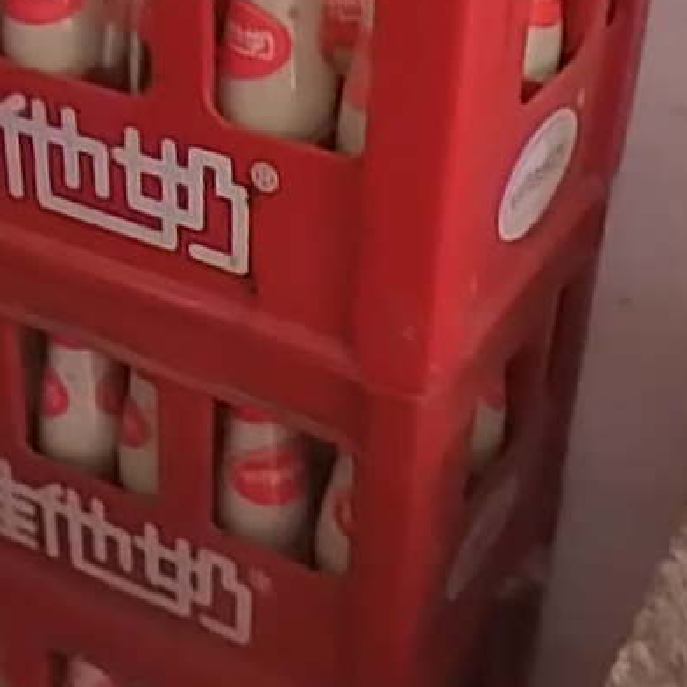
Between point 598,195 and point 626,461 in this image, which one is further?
point 626,461

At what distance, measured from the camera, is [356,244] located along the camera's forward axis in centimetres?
59.5

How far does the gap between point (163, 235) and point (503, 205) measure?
16.7 cm

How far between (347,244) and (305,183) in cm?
3.4

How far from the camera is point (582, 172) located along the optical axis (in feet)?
2.456

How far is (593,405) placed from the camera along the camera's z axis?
2.938 ft

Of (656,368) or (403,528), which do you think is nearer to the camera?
(403,528)

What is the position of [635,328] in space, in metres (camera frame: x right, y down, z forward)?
(0.192, -0.010, 0.871)

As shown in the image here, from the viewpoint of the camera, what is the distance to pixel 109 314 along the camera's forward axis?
2.276ft

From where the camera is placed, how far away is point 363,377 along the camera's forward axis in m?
0.621

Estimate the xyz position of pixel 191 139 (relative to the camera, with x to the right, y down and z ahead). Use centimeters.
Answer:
(-7.1, -9.5, 61.3)

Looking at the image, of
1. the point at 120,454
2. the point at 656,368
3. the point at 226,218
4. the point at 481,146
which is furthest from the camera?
the point at 656,368

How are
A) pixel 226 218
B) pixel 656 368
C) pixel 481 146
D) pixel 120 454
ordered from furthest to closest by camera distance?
pixel 656 368 > pixel 120 454 > pixel 226 218 > pixel 481 146

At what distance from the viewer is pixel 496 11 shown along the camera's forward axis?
20.96 inches

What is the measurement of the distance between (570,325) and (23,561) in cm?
37.3

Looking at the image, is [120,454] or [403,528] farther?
[120,454]

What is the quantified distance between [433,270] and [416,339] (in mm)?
34

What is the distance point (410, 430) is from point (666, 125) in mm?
303

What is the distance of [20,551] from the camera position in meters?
0.837

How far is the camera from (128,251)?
0.669 m

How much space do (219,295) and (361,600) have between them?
0.603 feet

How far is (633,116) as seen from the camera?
80.5 centimetres

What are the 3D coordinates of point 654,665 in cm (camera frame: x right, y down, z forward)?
(11.5, 11.9, 49.5)
